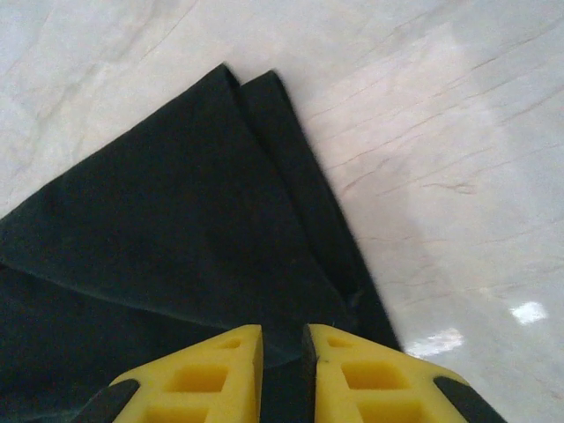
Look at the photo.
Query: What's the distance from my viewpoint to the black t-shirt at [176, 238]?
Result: 18.4 cm.
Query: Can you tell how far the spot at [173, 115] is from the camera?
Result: 17.2 cm.
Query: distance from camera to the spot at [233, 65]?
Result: 17.7 cm.
